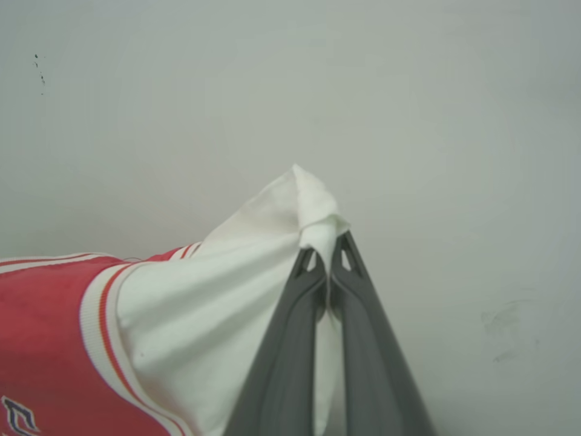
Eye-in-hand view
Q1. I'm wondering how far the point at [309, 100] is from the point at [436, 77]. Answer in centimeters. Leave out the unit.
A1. 15.5

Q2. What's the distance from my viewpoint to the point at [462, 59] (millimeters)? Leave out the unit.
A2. 317

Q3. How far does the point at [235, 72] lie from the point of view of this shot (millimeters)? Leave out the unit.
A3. 375

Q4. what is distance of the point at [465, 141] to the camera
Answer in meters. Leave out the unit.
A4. 0.341

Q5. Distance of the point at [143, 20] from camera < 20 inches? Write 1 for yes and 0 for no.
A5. 1

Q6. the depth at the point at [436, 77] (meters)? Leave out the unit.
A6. 0.329

